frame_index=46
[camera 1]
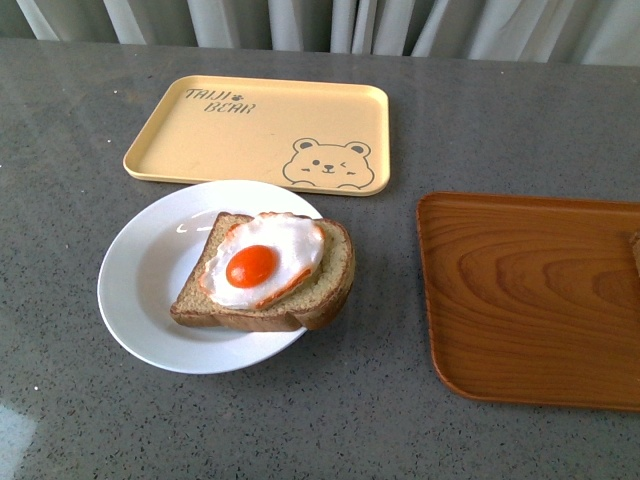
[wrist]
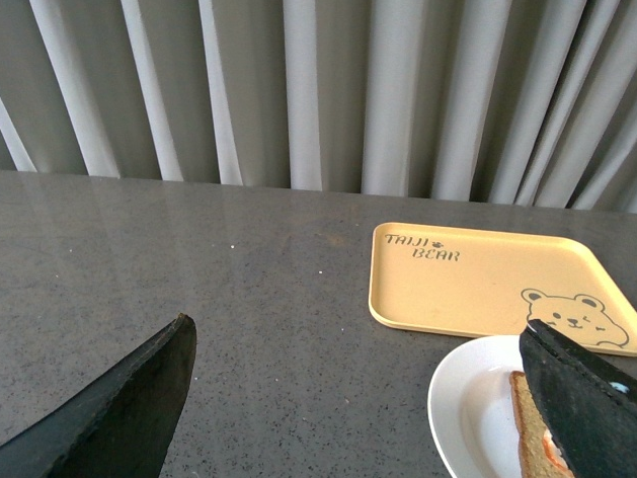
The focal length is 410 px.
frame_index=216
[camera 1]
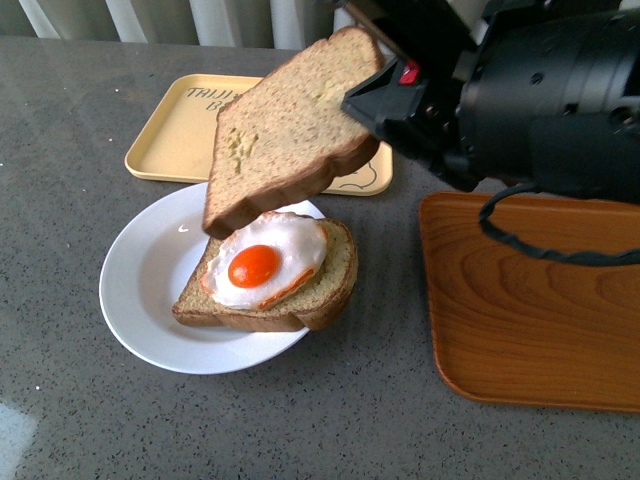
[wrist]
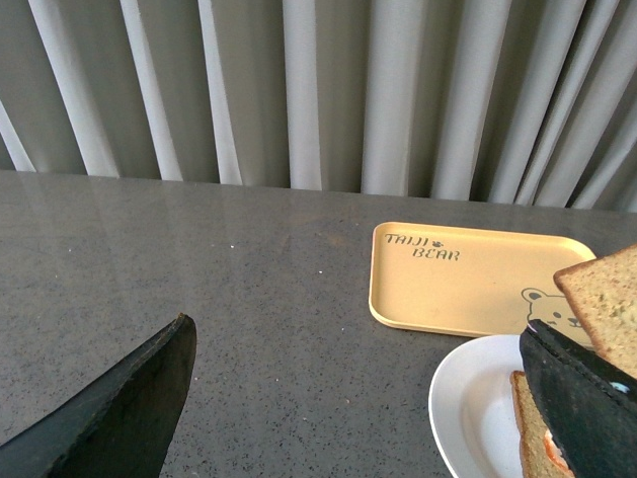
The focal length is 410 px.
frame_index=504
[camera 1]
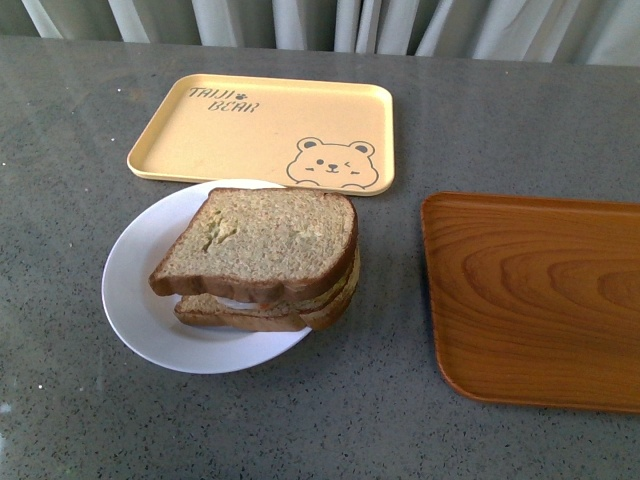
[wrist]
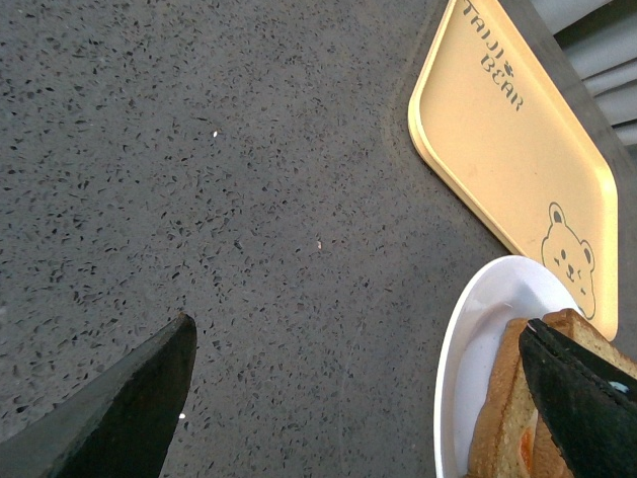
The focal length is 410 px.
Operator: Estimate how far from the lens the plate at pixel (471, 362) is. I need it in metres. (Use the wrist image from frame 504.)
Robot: The camera sees the plate at pixel (471, 362) at a depth of 0.246 m.
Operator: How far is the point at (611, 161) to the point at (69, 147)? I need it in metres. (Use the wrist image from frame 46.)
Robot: Straight-line distance, the point at (611, 161) to the point at (69, 147): 0.976 m.
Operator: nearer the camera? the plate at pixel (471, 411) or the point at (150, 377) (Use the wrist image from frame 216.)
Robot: The nearer to the camera, of the plate at pixel (471, 411) and the point at (150, 377), is the point at (150, 377).
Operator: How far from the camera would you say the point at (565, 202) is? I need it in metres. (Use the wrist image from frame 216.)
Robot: The camera sees the point at (565, 202) at a depth of 0.694 m.
